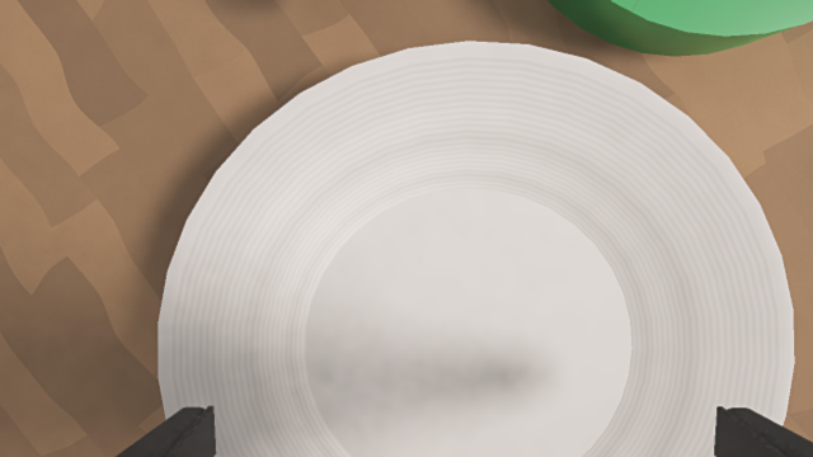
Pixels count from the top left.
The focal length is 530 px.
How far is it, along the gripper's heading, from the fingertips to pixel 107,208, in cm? 4.2 cm along the approach axis.
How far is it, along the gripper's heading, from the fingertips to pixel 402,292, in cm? 3.8 cm along the approach axis.
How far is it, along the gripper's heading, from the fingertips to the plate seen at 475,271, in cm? 3.8 cm along the approach axis.
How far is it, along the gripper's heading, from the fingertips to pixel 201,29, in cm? 4.1 cm along the approach axis.
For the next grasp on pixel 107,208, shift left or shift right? I'd say left.
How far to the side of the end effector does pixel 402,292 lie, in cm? Close to 1.4 cm to the left.
